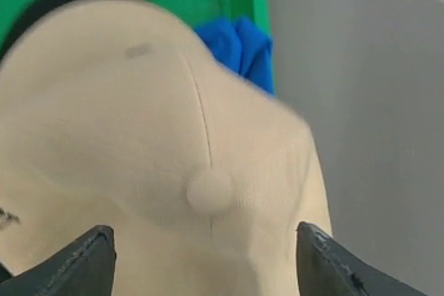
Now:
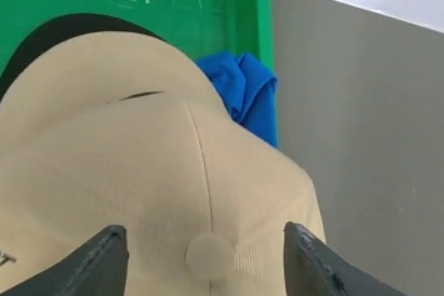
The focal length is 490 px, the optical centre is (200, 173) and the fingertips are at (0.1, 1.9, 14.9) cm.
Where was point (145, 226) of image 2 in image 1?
[145, 171]
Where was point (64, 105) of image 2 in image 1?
[61, 63]
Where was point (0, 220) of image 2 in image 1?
[2, 178]
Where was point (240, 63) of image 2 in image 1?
[236, 28]
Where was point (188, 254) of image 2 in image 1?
[188, 191]
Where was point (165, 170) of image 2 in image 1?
[164, 119]
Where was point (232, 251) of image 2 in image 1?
[231, 185]
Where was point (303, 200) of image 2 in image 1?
[300, 143]
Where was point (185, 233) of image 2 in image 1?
[184, 173]
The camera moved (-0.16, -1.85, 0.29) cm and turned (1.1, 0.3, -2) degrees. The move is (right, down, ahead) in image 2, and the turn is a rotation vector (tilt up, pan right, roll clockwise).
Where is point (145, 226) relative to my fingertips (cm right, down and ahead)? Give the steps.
Same point in image 1: (145, 171)
Lens distortion: small
Without the rotation = (145, 171) rotated by (-1.1, -0.3, 2) degrees = (142, 178)
Shift in y = 178 − 226 = -48 px
Pixels from centre = 178 − 173 = 5 px
Depth = (focal length × move down − pixels from centre × move ahead) / shift = (490 × (-1.85) − 5 × 0.29) / (-48) = (-906.5 − 1.45) / (-48) = -907.95 / (-48) = 18.9 cm
Right of the camera = (x − centre x) × depth / focal length = (145 − 200) × 18.9 / 490 = -2.1 cm
Down from the camera = (y − centre y) × depth / focal length = (226 − 173) × 18.9 / 490 = 2.0 cm
Offset = (right, down, depth) − fingertips = (-2.1, 2.0, 18.9) − (0.1, 1.9, 14.9) = (-2.2, 0.1, 4.0) cm
Between the fingers? no
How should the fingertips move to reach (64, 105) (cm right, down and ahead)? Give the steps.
Same point in image 1: (61, 63)
Lens distortion: small
Without the rotation = (61, 63) rotated by (-1.1, -0.3, 2) degrees = (63, 68)
Shift in y = 68 − 105 = -37 px
Pixels from centre = 68 − 173 = -105 px
Depth = (focal length × move down − pixels from centre × move ahead) / shift = (490 × (-1.85) − (-105) × 0.29) / (-37) = (-906.5 − (-30.45)) / (-37) = -876.05 / (-37) = 23.7 cm
Right of the camera = (x − centre x) × depth / focal length = (64 − 200) × 23.7 / 490 = -6.6 cm
Down from the camera = (y − centre y) × depth / focal length = (105 − 173) × 23.7 / 490 = -3.3 cm
Offset = (right, down, depth) − fingertips = (-6.6, -3.3, 23.7) − (0.1, 1.9, 14.9) = (-6.7, -5.2, 8.8) cm
Between the fingers? no
